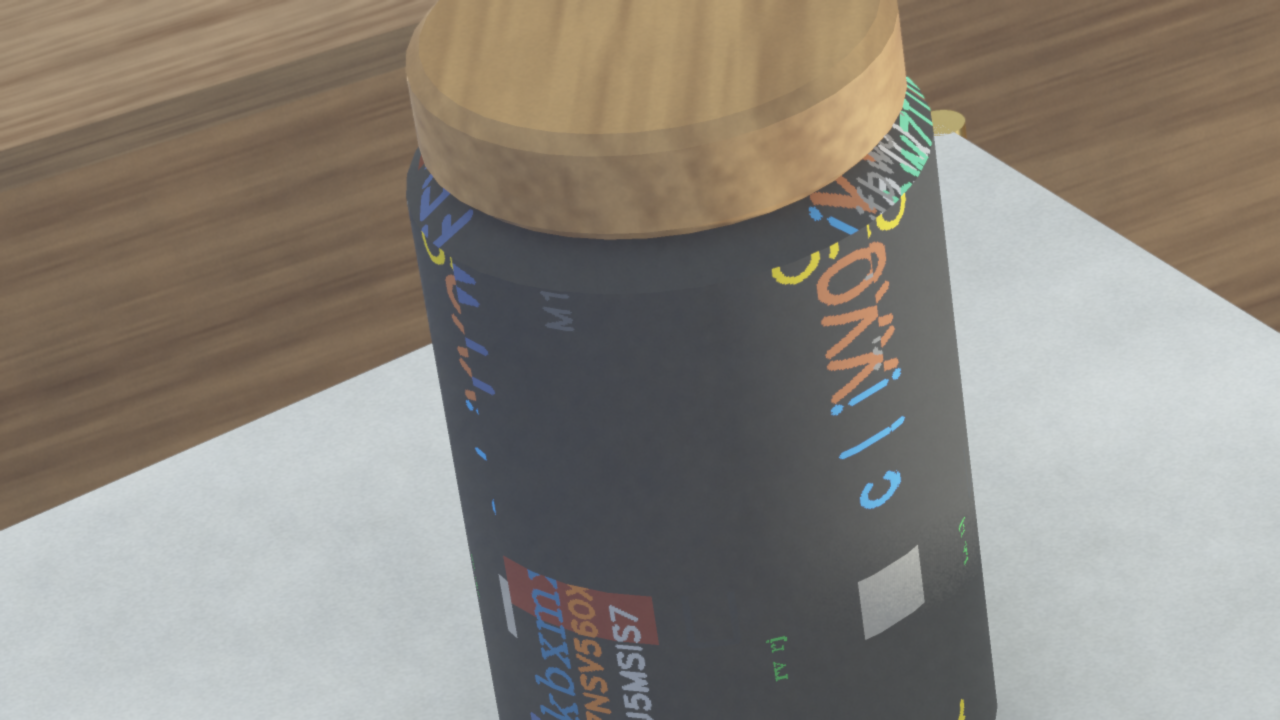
(1) Measure the straight-line distance from the jar at pixel (698, 359) to the spot at (831, 431). (in inches)
Solution: The distance is about 1 inch.
(2) Let me know the depth of the spot at (606, 676). (in inches)
Solution: I'd estimate 25 inches.
(3) closest to cam between the jar at pixel (698, 359) and the spot at (214, 17)?
Solution: The jar at pixel (698, 359) is nearer.
